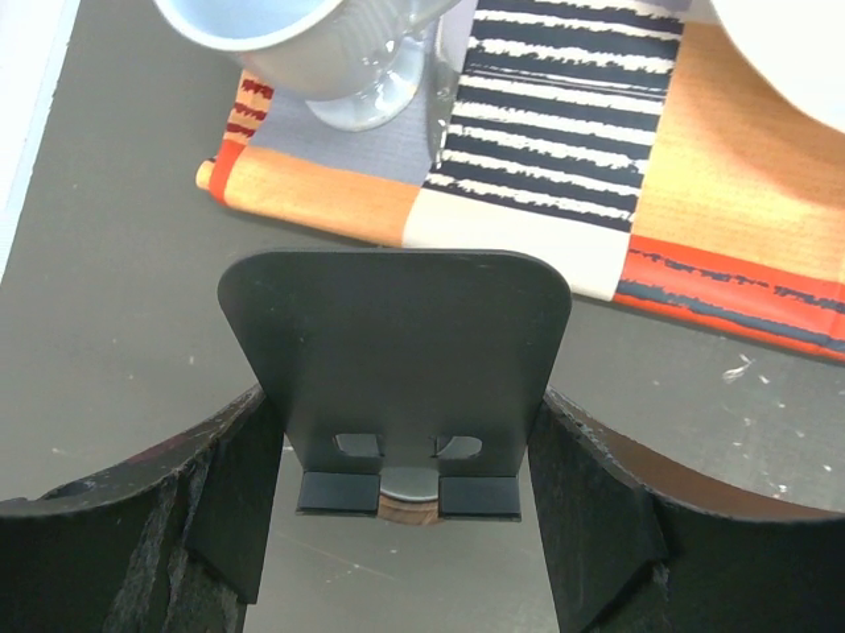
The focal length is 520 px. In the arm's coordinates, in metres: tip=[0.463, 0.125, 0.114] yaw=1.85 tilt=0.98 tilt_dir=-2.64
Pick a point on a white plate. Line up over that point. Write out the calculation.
White plate: at (790, 40)
Where the gripper would land: (409, 390)
Gap right in the image: about 0.118 m
Gap up in the image: about 0.120 m
Image right, in the arm's axes = (cos(yaw), sin(yaw)) = (cos(1.85), sin(1.85)) = (-0.276, 0.961)
Image up, in the arm's axes = (-sin(yaw), cos(yaw)) = (-0.961, -0.276)
Move = gap right * image right + gap up * image up = 0.118 * (-0.276, 0.961) + 0.120 * (-0.961, -0.276) = (-0.148, 0.080) m
New position = tip + move = (0.463, 0.125) + (-0.148, 0.080) = (0.315, 0.205) m
Length of the move = sqrt((-0.148)^2 + 0.080^2) = 0.168 m
Lined up already (within 0.02 m)? 0.168 >= 0.02, so no
